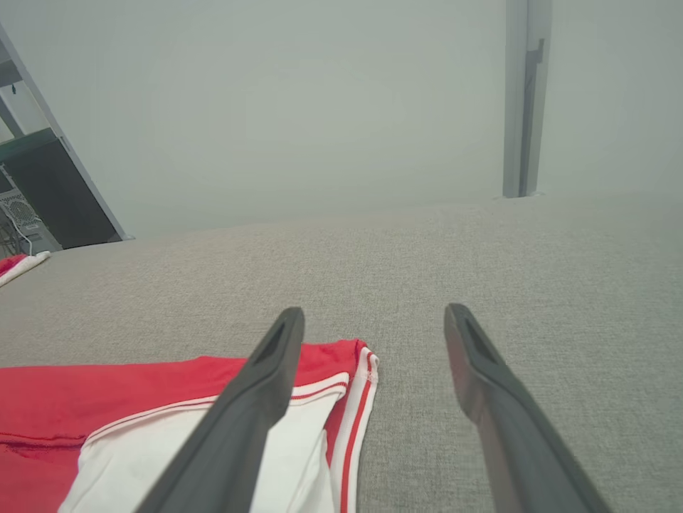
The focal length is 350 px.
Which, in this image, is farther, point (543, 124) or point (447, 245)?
point (543, 124)

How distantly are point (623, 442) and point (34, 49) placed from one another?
43.83 inches

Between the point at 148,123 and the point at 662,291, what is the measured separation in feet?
3.013

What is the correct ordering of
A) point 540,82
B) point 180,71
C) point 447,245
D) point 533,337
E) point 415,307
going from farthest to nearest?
point 180,71, point 540,82, point 447,245, point 415,307, point 533,337

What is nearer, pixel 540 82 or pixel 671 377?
pixel 671 377

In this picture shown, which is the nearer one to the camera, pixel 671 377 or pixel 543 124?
pixel 671 377

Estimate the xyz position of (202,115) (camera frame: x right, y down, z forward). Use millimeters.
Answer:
(-286, -290, 767)

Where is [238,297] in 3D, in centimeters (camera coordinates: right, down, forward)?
(-9.5, 3.8, 33.1)

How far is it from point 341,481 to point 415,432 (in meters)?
0.047

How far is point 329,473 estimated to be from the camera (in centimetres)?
16.5

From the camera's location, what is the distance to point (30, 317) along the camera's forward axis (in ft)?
1.302

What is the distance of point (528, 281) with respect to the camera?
10.57 inches

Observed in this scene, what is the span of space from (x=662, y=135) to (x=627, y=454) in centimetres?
69.6

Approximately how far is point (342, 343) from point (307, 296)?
8.7 cm

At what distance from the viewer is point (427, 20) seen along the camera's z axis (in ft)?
1.945

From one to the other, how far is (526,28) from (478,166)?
0.232 metres

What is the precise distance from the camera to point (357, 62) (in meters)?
0.649

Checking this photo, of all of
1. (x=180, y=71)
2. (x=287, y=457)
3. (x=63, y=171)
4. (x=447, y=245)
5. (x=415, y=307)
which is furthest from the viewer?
(x=63, y=171)

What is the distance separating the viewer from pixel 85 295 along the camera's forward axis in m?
0.410

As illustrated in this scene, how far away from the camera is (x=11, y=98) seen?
164.9 centimetres

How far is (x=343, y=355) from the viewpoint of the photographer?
21.7 centimetres

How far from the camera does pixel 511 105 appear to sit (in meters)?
0.628

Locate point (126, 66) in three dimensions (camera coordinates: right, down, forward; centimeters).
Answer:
(-42.6, -37.5, 74.6)
